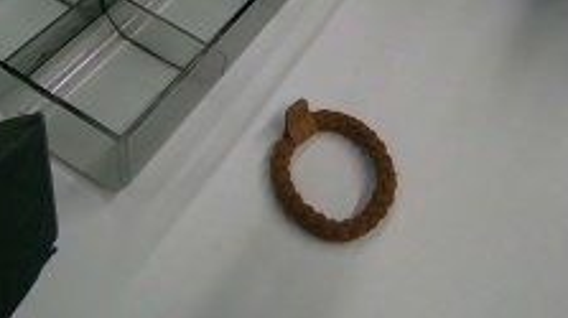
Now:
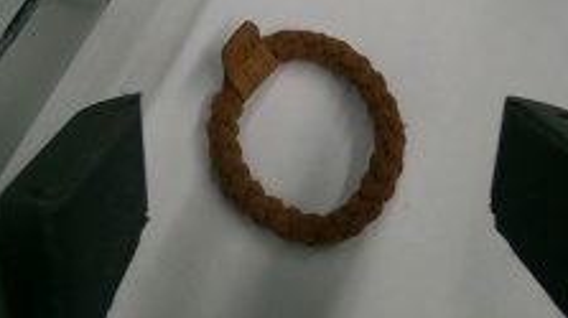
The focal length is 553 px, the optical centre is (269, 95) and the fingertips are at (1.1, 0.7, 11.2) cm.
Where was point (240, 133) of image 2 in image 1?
[291, 165]
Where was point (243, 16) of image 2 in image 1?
[299, 95]
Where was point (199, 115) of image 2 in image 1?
[266, 153]
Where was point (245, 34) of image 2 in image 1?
[300, 105]
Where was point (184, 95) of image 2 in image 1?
[257, 141]
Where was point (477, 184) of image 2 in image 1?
[444, 220]
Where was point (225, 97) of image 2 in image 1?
[283, 143]
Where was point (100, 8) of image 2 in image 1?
[211, 86]
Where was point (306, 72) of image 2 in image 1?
[335, 138]
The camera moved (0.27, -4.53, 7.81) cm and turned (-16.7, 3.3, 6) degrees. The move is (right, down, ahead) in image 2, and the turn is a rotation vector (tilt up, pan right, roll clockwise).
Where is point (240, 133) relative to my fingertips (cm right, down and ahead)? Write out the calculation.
Match in image 1: (291, 165)
Lens distortion: small
With the camera's turn undone = (291, 165) rotated by (16.7, -3.3, -6) degrees = (258, 2)
Shift in y = 2 − 133 = -131 px
Pixels from centre = 2 − 95 = -93 px
Depth = (focal length × move down − pixels from centre × move ahead) ÷ shift = (553 × (-4.53) − (-93) × 7.81) ÷ (-131) = (-2505.09 − (-726.33)) ÷ (-131) = -1778.76 ÷ (-131) = 13.6 cm
Right of the camera = (x − centre x) × depth ÷ focal length = (240 − 269) × 13.6 ÷ 553 = -0.7 cm
Down from the camera = (y − centre y) × depth ÷ focal length = (133 − 95) × 13.6 ÷ 553 = 0.9 cm
Offset = (right, down, depth) − fingertips = (-0.7, 0.9, 13.6) − (1.1, 0.7, 11.2) = (-1.8, 0.2, 2.4) cm
Between the fingers? no
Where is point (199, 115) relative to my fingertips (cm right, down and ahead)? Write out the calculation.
Match in image 1: (266, 153)
Lens distortion: small
With the camera's turn undone = (266, 153) rotated by (16.7, -3.3, -6) degrees = (231, -8)
Shift in y = -8 − 115 = -123 px
Pixels from centre = -8 − 95 = -103 px
Depth = (focal length × move down − pixels from centre × move ahead) ÷ shift = (553 × (-4.53) − (-103) × 7.81) ÷ (-123) = (-2505.09 − (-804.43)) ÷ (-123) = -1700.66 ÷ (-123) = 13.8 cm
Right of the camera = (x − centre x) × depth ÷ focal length = (199 − 269) × 13.8 ÷ 553 = -1.7 cm
Down from the camera = (y − centre y) × depth ÷ focal length = (115 − 95) × 13.8 ÷ 553 = 0.5 cm
Offset = (right, down, depth) − fingertips = (-1.7, 0.5, 13.8) − (1.1, 0.7, 11.2) = (-2.8, -0.2, 2.6) cm
Between the fingers? no
